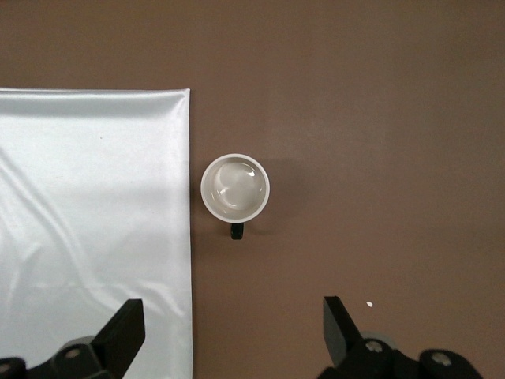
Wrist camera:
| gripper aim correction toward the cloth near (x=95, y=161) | 24.8 cm to the left and 6.8 cm up |
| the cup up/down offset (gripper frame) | 2.9 cm up |
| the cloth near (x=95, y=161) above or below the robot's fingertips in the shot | above |
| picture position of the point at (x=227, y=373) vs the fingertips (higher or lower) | lower |
